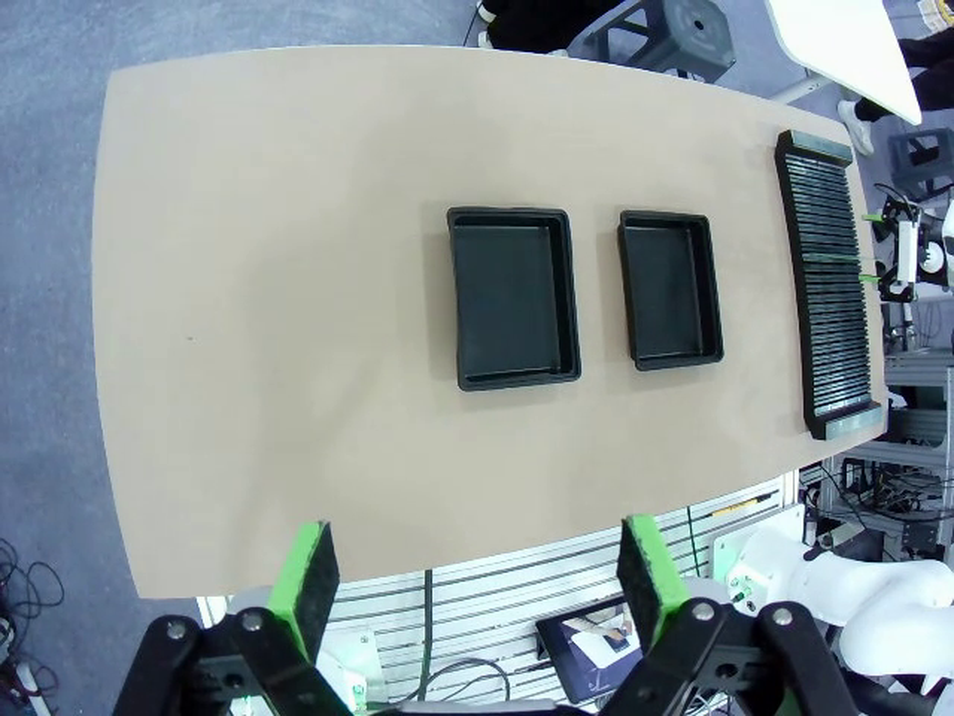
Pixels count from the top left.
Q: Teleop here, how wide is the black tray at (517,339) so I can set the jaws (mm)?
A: 129 mm
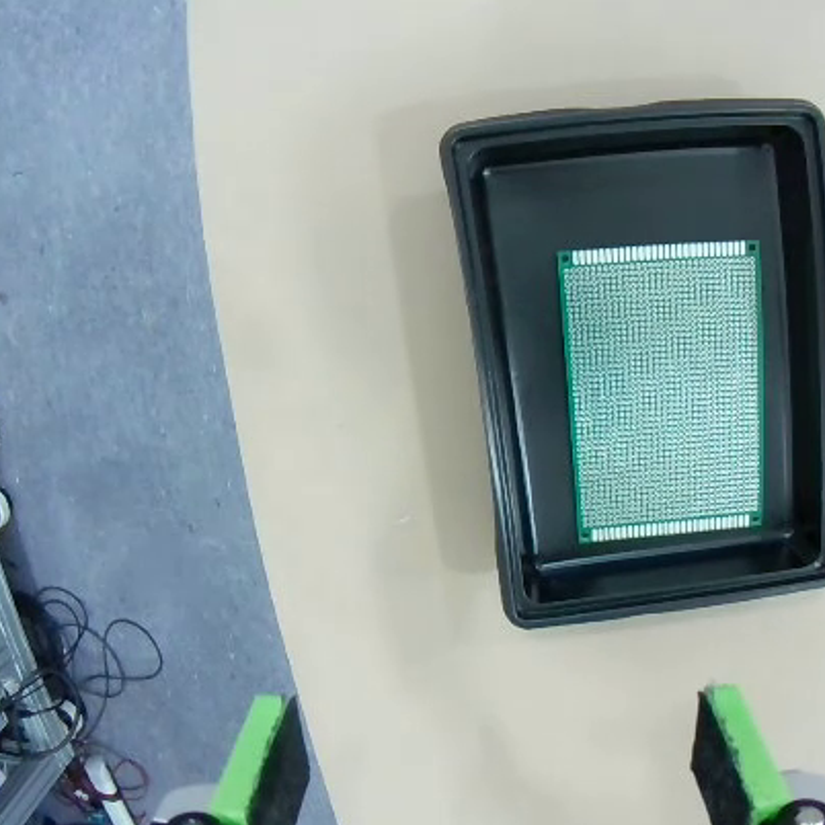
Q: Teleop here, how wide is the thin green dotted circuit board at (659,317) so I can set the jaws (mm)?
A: 80 mm
